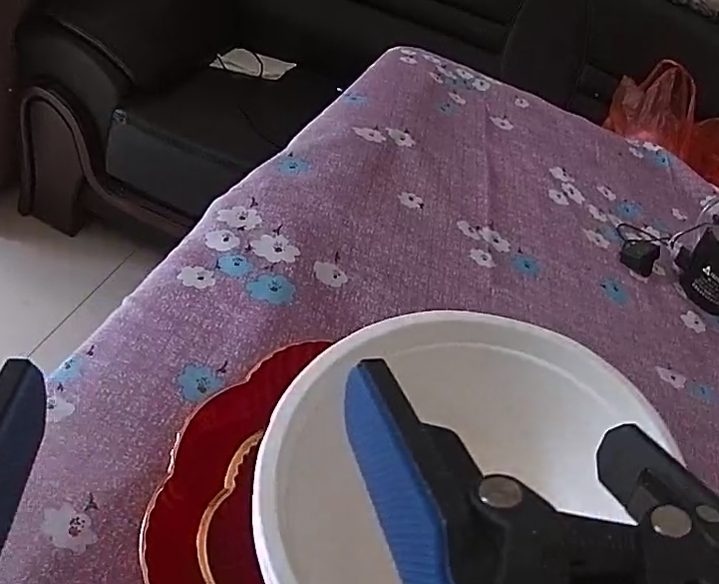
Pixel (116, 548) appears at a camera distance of 0.20m.
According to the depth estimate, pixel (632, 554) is 0.08m from the camera.
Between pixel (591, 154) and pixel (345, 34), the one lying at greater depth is pixel (345, 34).
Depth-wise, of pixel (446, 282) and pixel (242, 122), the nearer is pixel (446, 282).
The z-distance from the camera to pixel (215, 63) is 1.33m.
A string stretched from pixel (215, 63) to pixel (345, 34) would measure 0.32m.
